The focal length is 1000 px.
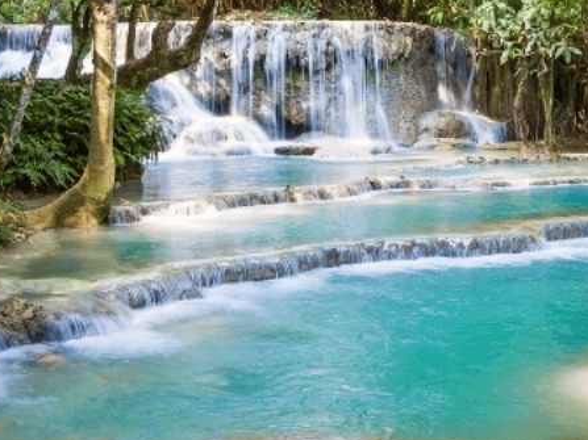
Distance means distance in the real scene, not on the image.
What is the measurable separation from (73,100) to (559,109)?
11298mm

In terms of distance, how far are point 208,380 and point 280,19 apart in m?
18.2

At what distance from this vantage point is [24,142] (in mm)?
12076

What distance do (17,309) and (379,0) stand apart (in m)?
19.3

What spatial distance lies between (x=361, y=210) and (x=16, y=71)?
10.0m

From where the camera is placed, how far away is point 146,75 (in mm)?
12425

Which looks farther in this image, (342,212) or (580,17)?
(580,17)

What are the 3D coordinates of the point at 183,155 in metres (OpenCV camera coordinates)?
(-2.02, -1.18, 18.71)

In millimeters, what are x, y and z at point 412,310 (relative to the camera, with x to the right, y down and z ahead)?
(951, 729, 7962)

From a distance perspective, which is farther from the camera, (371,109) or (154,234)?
(371,109)

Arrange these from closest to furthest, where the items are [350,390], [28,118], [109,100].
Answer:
[350,390], [109,100], [28,118]

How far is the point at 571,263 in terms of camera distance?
31.2 ft

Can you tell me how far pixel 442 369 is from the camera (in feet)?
21.1

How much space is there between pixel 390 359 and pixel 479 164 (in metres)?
10.3

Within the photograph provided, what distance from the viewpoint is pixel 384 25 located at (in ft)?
70.0

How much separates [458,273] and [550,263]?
3.41 ft

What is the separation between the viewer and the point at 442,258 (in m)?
9.76

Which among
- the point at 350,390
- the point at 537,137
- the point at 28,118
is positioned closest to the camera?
the point at 350,390

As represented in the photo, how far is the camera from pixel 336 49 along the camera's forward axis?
69.0 feet

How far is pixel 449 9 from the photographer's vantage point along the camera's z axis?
74.9ft

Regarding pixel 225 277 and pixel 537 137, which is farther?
pixel 537 137

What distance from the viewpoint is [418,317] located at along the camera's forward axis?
25.5 ft

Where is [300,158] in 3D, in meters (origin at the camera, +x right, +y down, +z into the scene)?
(0.13, -1.12, 18.30)
